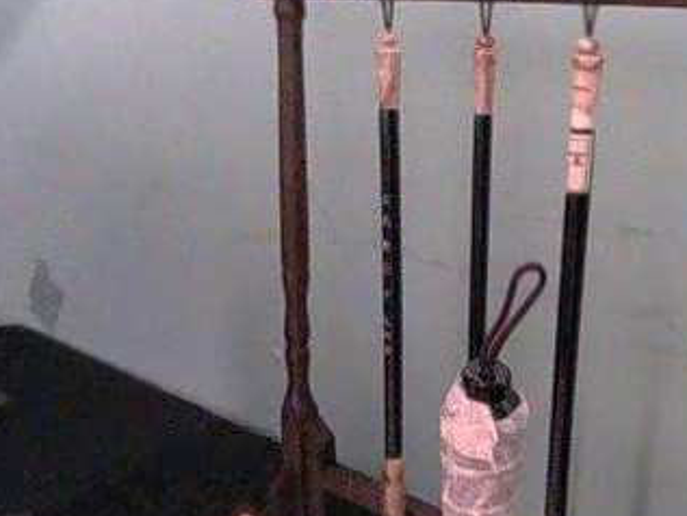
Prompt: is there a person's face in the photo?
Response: no, there's no face in the photo.

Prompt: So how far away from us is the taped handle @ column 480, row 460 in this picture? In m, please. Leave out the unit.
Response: 0.129

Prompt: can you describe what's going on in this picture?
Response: three long dark rods with lighter tips, which look like calligraphy brushes, hang by loops from a dark wooden rack. in front of them is a handle wrapped in pale tape with a dark cord loop on top. behind it all is a plain grayish wall, with something black at the lower left.

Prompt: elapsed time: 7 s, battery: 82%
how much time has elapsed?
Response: 7 seconds have elapsed.

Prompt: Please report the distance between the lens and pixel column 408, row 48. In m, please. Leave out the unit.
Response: 0.489

